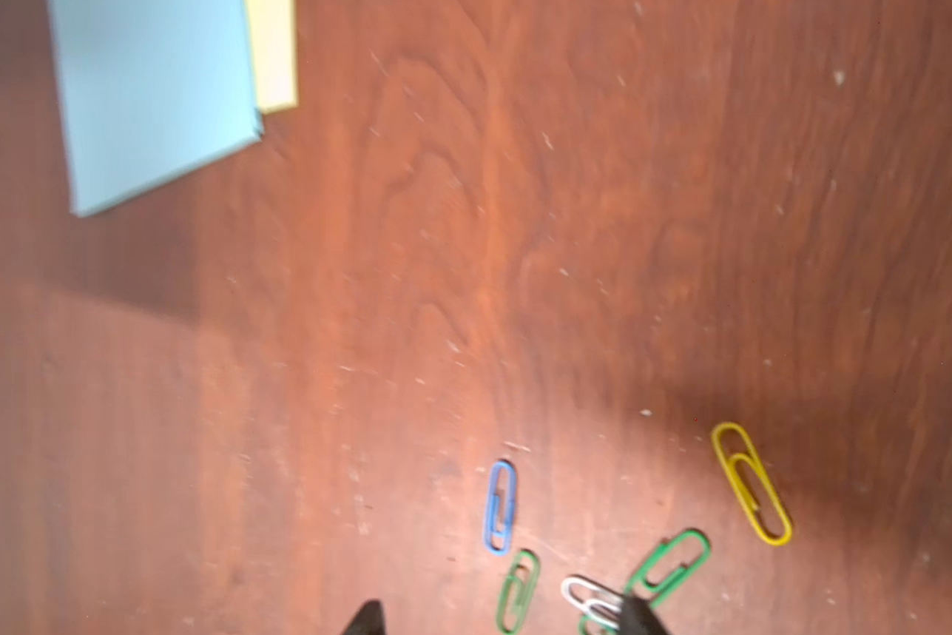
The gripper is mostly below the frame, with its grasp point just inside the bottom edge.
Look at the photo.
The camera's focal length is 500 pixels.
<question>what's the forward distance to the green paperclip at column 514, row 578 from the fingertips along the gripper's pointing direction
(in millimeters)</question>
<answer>44</answer>
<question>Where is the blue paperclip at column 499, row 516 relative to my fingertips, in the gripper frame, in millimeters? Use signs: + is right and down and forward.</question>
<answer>(-3, 25, 54)</answer>
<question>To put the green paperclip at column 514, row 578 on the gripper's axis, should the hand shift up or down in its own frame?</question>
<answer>down</answer>
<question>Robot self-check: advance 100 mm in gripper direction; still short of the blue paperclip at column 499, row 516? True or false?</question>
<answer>False</answer>
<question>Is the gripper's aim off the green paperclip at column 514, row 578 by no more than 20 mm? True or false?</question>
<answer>False</answer>
